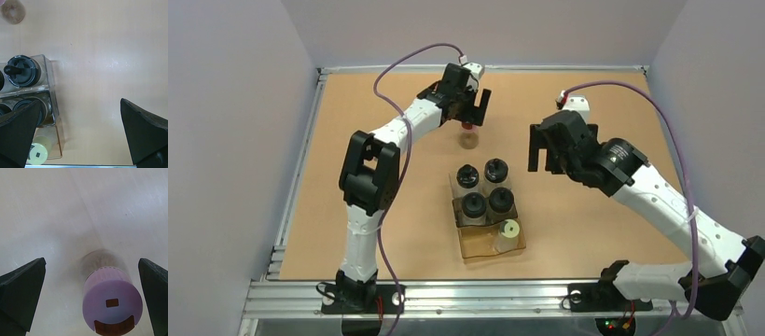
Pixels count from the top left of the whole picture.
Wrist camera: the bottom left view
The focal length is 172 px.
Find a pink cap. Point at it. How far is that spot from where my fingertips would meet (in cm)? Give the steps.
Where the fingertips would meet: at (91, 261), depth ≈ 14.9 cm
Pink cap: at (113, 299), depth ≈ 12.3 cm
Ahead = object depth − fingertip depth = 12.3 − 14.9 = -2.6 cm
Right of the fingertips ≈ 1.6 cm
Down from the fingertips ≈ 2.5 cm
Total distance = √(ahead² + right² + down²) = √((-2.6)² + 1.6² + 2.5²) = 3.9 cm
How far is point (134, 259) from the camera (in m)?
0.229
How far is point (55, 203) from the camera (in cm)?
21.8
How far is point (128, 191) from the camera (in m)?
0.220
